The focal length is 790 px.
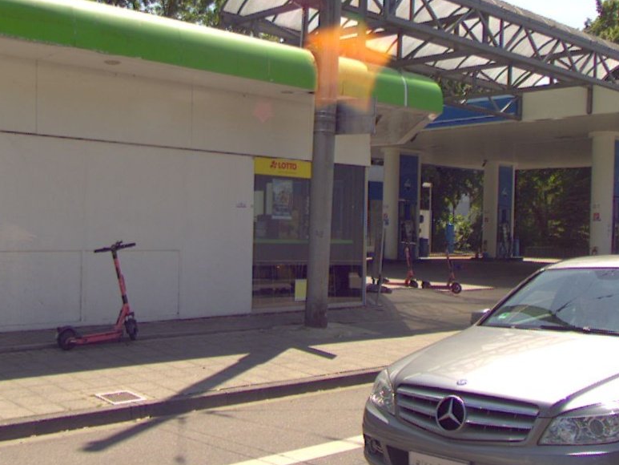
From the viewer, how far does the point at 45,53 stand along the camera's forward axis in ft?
31.4

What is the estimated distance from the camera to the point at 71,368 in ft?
26.3

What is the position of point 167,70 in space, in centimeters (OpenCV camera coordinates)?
(-196, -214, 1076)

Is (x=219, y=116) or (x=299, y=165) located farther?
(x=299, y=165)

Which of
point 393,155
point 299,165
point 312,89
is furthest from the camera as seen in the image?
point 393,155

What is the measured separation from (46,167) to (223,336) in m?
3.12

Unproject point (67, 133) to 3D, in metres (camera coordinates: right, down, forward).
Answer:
(-3.13, -1.22, 9.98)

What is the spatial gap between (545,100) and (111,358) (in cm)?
1931

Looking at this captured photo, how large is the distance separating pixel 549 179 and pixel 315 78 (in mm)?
51505

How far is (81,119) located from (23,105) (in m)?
0.81

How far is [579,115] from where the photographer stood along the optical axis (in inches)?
973

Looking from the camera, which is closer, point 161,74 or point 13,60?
point 13,60

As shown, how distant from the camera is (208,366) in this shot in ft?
28.2

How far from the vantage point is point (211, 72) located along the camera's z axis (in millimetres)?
10538

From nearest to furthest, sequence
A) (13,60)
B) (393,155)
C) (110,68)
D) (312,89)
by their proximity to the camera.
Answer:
(13,60) → (110,68) → (312,89) → (393,155)

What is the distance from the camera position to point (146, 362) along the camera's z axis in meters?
8.52

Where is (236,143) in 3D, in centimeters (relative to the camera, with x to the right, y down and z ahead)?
(-113, -129, 1202)

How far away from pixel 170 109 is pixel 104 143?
1.17m

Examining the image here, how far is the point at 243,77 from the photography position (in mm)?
10789

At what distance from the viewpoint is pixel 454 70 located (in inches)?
857

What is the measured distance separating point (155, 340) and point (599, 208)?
2136 centimetres

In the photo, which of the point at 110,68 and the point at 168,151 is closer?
the point at 110,68

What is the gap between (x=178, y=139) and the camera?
1124 cm
